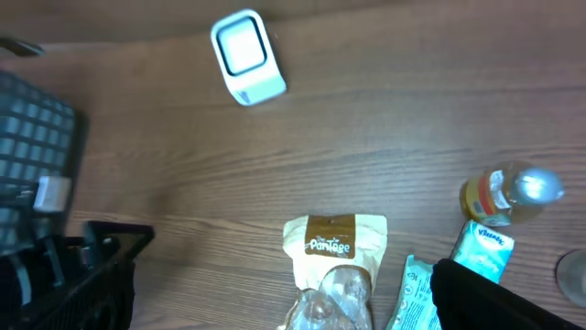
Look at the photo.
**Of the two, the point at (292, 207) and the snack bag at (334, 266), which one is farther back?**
the point at (292, 207)

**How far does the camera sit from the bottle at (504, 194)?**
approximately 27.5 centimetres

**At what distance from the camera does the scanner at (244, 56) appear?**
approximately 46.8 centimetres

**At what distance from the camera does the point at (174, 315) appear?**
approximately 48.9 centimetres

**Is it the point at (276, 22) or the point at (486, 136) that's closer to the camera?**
the point at (486, 136)

